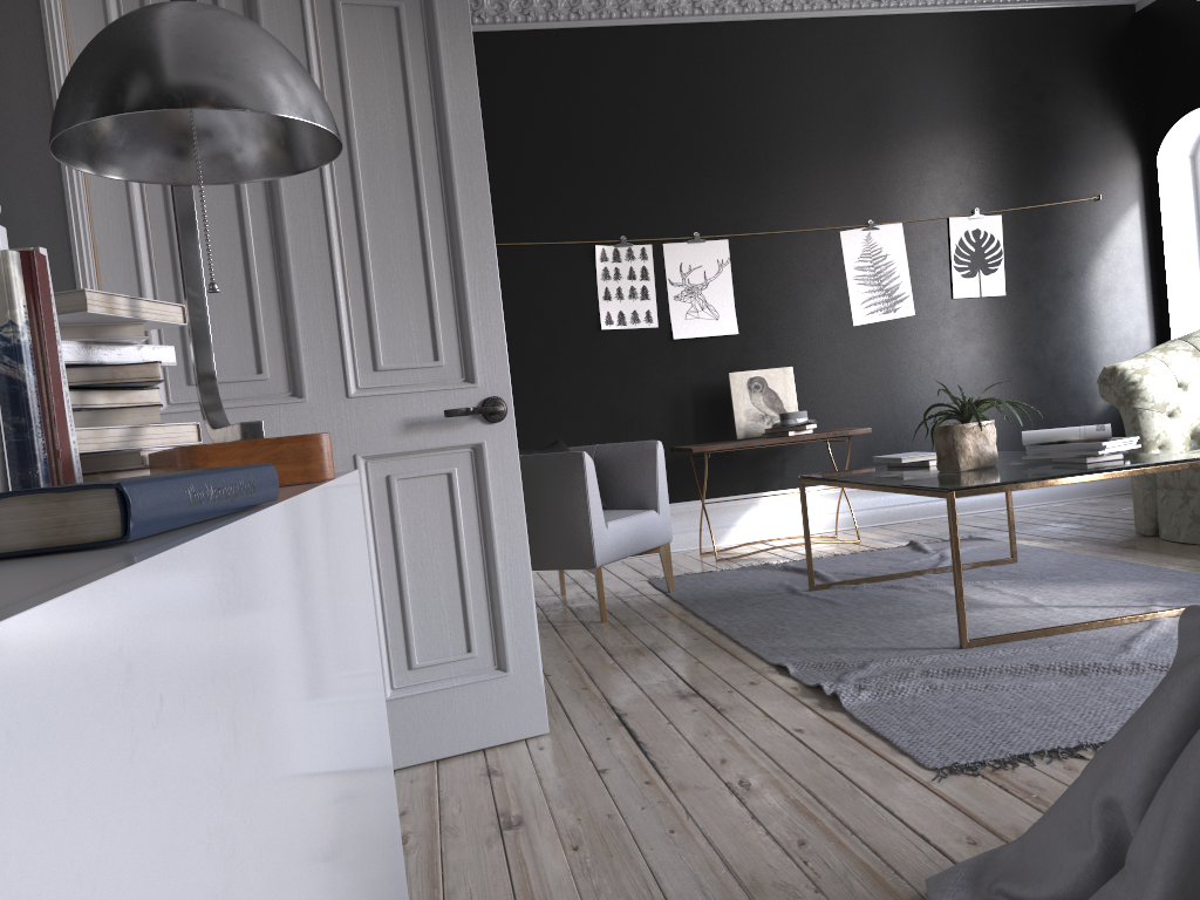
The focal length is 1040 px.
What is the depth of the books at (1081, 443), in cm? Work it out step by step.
Endpoints: (1027, 446), (1139, 443)
True size ≈ 44.4 cm
Apparent size = sqrt((1139 - 1027)^2 + (446 - 443)^2) = 112 px
Depth = focal length * true size / apparent size = 1040 * 44.4 / 112 = 412.3 cm
